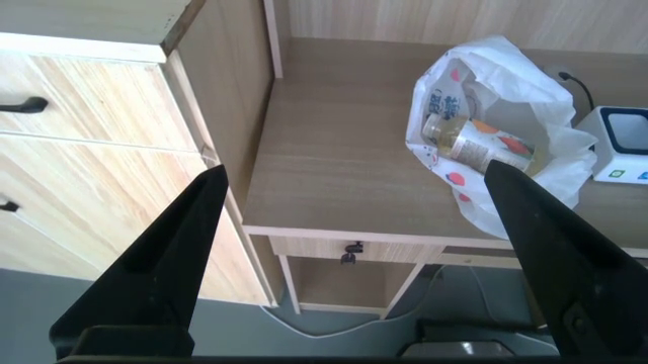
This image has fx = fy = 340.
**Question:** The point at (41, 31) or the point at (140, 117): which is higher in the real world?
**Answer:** the point at (41, 31)

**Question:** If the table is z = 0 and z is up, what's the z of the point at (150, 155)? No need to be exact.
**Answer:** 9 centimetres

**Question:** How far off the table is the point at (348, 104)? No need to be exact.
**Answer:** 0 centimetres

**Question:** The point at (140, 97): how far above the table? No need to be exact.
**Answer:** 20 centimetres

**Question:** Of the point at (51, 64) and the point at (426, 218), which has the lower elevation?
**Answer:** the point at (426, 218)

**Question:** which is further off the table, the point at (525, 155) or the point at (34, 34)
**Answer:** the point at (34, 34)

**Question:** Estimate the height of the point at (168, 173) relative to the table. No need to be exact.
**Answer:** 6 centimetres

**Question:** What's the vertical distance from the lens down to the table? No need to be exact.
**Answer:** 44 centimetres

